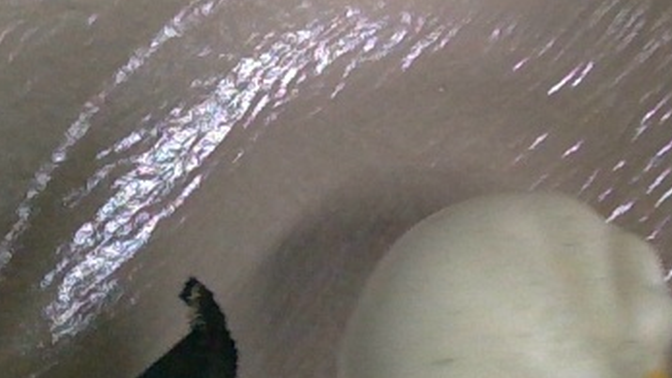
the plate at [359, 2] alignment move from the gripper axis: left 0.020 m and up 0.026 m
the plate at [359, 2] depth along approach from the gripper tips: 0.065 m
